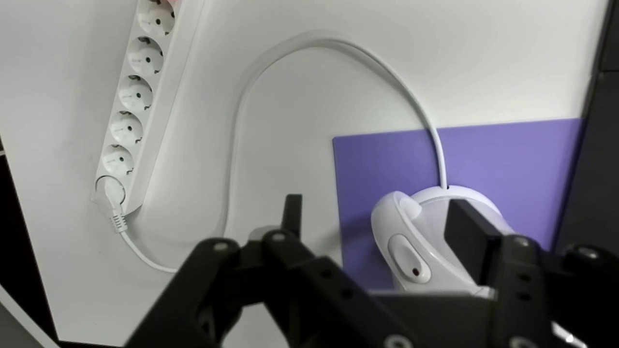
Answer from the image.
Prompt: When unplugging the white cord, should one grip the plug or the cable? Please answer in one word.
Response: Plug

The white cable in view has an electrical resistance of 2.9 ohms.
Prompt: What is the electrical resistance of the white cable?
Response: The electrical resistance of the white cable is 2.9 ohms.

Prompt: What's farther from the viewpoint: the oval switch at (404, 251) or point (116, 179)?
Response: point (116, 179)

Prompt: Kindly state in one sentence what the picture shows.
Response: The picture shows a black gripper above a white surface, near a white corded device on a purple rectangle and a white multi-socket strip.

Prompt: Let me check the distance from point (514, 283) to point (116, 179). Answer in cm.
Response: 43.1 cm

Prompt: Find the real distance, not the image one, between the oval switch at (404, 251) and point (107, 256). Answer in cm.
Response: 42.2 cm

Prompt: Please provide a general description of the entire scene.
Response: A white power strip with a row of round sockets lies on a white surface, and a white cable is plugged into its end socket. The cable curves across to a white rounded device with an oval switch, which rests on a purple mat. Black gripper fingers are visible along the lower part of the view.

